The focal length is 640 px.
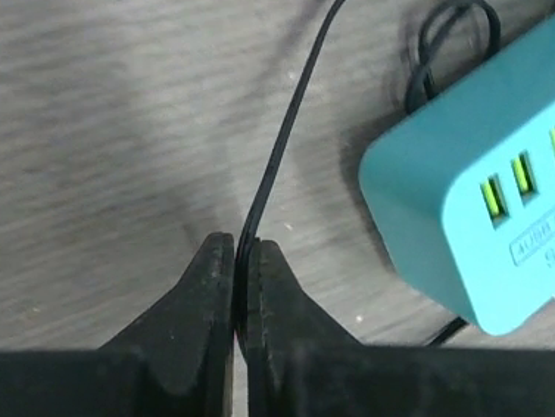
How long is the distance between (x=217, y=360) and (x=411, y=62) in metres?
0.113

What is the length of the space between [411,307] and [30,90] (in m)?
0.123

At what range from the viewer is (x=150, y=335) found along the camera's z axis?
0.286 feet

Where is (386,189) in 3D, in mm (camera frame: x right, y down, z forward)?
(26, -5, 151)

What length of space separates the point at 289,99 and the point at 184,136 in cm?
2.8

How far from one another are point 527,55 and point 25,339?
0.142m

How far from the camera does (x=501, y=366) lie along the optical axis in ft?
0.115

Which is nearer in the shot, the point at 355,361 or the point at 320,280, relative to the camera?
the point at 355,361

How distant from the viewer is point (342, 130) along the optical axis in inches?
6.51

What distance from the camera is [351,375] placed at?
3.4 cm

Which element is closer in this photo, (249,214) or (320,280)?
(249,214)

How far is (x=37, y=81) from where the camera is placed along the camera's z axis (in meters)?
0.132

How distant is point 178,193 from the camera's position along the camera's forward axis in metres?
0.153

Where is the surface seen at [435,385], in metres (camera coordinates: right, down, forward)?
(0.008, 0.009, 0.034)

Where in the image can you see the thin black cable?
(309, 71)

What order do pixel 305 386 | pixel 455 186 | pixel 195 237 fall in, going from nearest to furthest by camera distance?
pixel 305 386 < pixel 455 186 < pixel 195 237

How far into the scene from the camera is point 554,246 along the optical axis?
15.7cm

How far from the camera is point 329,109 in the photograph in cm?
16.2
